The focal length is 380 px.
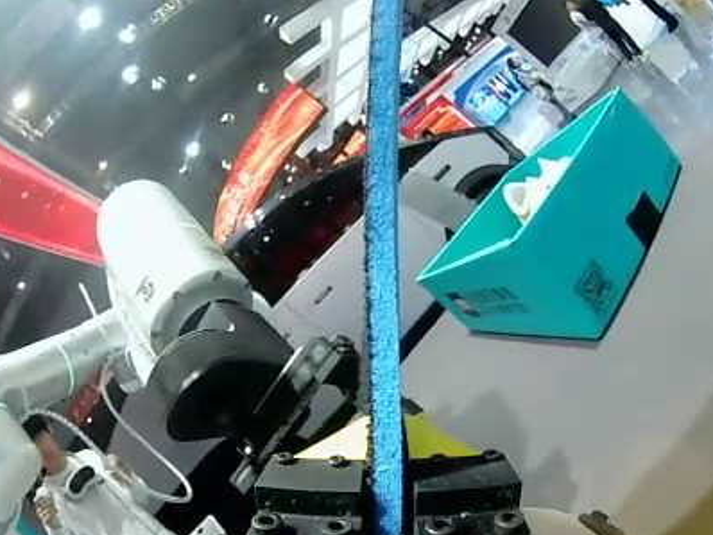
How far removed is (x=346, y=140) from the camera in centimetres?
687.9

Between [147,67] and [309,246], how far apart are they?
4274 mm

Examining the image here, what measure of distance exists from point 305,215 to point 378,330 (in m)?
2.729

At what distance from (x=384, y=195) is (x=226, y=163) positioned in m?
7.369

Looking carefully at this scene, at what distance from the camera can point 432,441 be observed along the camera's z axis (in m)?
0.091

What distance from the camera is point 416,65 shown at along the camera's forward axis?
23.382 feet

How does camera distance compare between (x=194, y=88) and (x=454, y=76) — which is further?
(x=454, y=76)

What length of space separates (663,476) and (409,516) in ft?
0.653

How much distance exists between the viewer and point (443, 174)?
2.774 m

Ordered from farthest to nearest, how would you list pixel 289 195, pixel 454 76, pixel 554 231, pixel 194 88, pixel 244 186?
pixel 454 76 → pixel 244 186 → pixel 194 88 → pixel 289 195 → pixel 554 231

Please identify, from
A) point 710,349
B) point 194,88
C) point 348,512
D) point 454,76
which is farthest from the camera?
point 454,76

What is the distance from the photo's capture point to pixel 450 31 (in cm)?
693.5

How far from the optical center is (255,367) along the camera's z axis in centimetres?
20.7

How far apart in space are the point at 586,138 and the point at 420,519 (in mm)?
409

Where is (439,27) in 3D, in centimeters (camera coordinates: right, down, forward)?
(168.6, -523.5, 691.5)

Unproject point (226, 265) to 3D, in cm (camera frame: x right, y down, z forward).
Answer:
(-10.0, -0.2, 28.1)

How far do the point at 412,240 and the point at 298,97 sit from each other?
5042 mm

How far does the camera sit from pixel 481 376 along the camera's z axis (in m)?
0.500

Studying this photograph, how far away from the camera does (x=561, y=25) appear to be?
4834 mm

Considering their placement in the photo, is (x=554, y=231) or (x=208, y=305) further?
(x=554, y=231)

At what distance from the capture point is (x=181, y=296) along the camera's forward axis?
0.246 metres

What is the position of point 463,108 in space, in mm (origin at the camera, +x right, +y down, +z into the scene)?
(2029, -3147, 6771)
